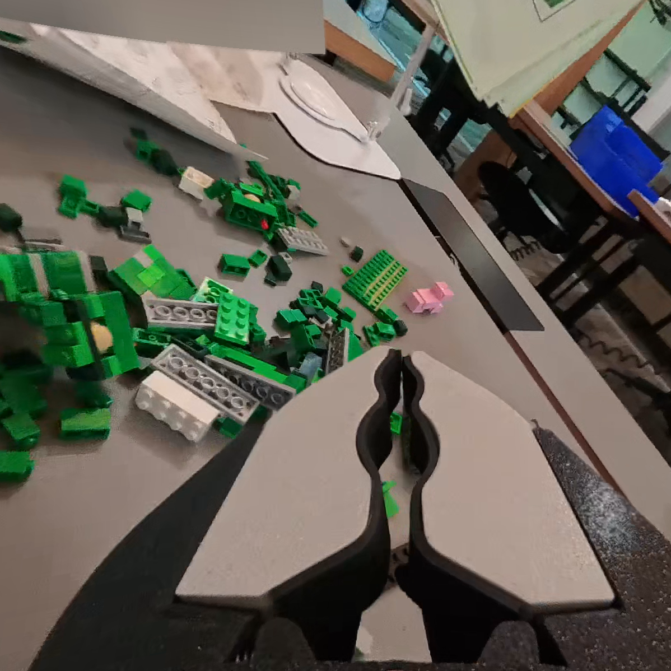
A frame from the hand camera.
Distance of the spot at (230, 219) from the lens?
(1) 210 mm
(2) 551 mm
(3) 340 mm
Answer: 3
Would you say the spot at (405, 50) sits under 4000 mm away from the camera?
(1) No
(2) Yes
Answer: 2
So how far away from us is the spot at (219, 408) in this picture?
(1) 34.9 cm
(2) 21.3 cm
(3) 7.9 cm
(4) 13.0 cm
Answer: 2
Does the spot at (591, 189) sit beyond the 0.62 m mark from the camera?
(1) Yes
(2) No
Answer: 1
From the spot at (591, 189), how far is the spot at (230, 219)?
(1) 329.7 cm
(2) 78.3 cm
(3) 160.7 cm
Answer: 3
